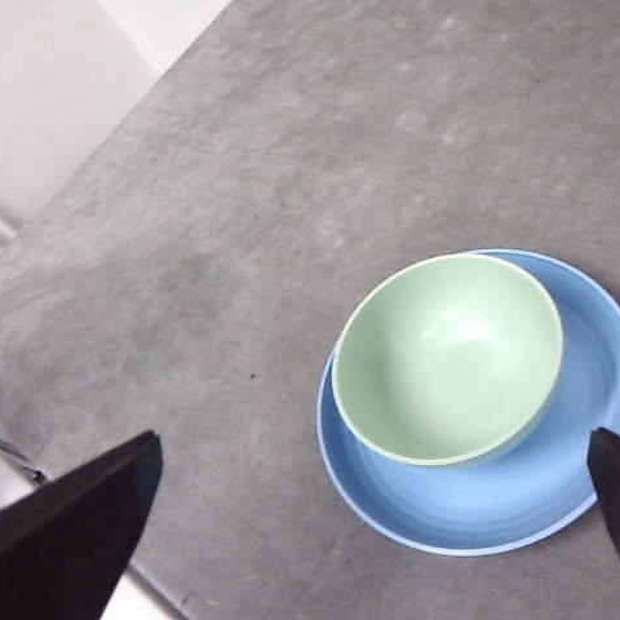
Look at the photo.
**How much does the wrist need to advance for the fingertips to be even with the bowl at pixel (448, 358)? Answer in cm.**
approximately 24.7 cm

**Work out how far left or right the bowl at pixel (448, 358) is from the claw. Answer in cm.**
right 4.9 cm

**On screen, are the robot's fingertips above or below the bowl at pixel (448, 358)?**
below

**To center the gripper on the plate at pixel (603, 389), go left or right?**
right

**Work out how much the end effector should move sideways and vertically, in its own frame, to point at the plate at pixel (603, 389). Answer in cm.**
right 13.1 cm, down 9.3 cm

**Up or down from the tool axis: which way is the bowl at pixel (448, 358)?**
down

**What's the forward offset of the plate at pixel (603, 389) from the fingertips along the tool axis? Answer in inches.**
approximately 7.6 in

